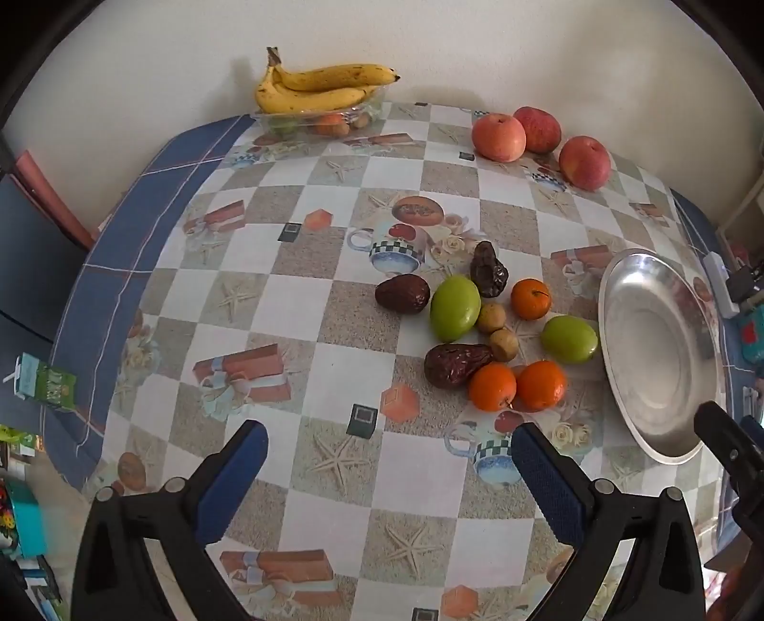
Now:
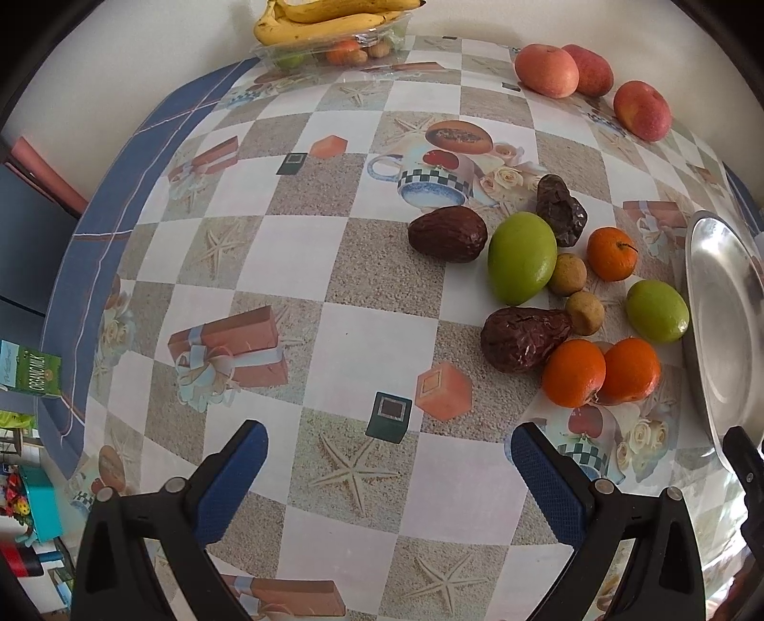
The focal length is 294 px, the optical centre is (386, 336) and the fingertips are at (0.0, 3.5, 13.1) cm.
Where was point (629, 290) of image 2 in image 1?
[544, 325]
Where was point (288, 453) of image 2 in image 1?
[289, 449]
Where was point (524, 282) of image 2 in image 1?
[453, 327]
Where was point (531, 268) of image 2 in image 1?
[457, 317]
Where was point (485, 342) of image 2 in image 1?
[426, 368]
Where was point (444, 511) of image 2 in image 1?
[405, 491]
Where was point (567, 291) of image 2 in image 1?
[489, 330]
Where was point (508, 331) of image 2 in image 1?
[439, 359]
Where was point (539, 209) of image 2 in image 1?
[471, 271]
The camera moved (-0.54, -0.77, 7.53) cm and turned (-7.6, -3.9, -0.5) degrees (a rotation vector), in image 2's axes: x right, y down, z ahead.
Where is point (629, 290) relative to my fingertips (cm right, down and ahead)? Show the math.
Match in image 1: (544, 325)
Lens distortion: too large to triangulate
Estimated depth ≈ 14.3 cm
Right of the camera ≈ 16.0 cm
Down from the camera ≈ -3.0 cm
From the fingertips = (right, down, depth) - fingertips = (16.0, -3.0, 14.3) - (0.0, 3.5, 13.1) = (16.0, -6.5, 1.2) cm
Is that point where the fingertips would close? no
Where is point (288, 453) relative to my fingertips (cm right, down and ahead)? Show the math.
Match in image 1: (289, 449)
Lens distortion: large, but it has little effect on this depth
Corrected for the turn = (289, 449) rotated by (7.6, 3.9, 0.5) degrees = (313, 404)
Parallax in y = 404 - 453 = -49 px
Pixels from centre = 404 - 336 = 68 px
Depth = (focal length × move down - pixels from centre × move ahead) / parallax = (294 × (-0.77) - 68 × 7.53) / (-49) = (-226.38 - 512.04) / (-49) = -738.42 / (-49) = 15.1 cm
Right of the camera ≈ -5.6 cm
Down from the camera ≈ 6.7 cm
From the fingertips = (right, down, depth) - fingertips = (-5.6, 6.7, 15.1) - (0.0, 3.5, 13.1) = (-5.6, 3.2, 2.0) cm
Is that point where the fingertips would close? no
